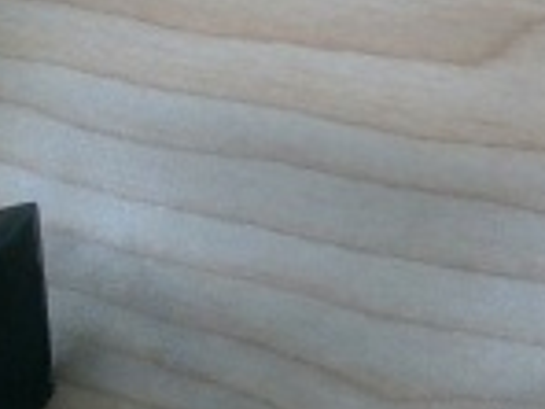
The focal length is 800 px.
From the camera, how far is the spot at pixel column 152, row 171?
~11.4 cm.

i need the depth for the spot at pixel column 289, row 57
~12.3 cm.

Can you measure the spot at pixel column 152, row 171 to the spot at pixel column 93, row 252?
~1.4 cm.

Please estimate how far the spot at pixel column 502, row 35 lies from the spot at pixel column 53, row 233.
~7.4 cm.

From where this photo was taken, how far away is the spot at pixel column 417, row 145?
~11.5 cm.

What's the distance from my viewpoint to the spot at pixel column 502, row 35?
~12.4 cm.

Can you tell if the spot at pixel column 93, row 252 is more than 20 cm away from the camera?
No.

